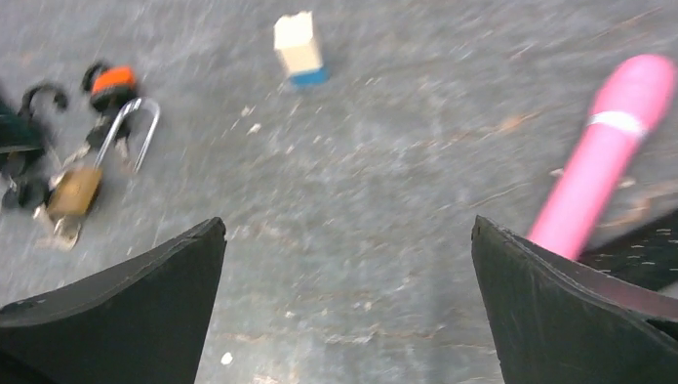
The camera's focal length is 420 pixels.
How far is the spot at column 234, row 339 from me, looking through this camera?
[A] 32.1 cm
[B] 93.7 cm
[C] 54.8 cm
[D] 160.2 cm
A
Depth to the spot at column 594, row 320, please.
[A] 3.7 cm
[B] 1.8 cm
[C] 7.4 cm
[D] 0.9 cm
C
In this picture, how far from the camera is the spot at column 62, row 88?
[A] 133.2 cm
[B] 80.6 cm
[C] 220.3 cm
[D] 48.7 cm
D
